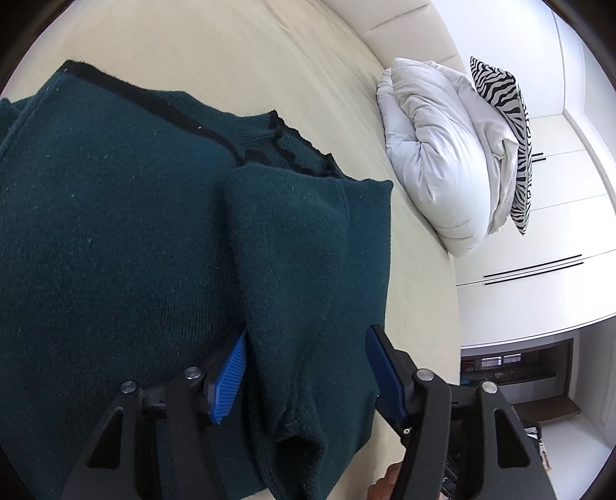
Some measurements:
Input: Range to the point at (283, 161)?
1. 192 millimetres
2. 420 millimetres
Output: 1. 192 millimetres
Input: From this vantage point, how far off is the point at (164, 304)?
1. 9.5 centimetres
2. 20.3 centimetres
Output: 1. 9.5 centimetres
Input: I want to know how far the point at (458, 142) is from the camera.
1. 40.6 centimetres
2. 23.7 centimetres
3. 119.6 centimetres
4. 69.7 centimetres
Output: 1. 40.6 centimetres
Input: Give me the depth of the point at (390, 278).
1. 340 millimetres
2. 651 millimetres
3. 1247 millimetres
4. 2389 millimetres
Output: 1. 340 millimetres
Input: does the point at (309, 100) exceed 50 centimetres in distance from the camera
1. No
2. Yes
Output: 1. No
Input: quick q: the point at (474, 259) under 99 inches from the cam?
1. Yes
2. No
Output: 1. Yes
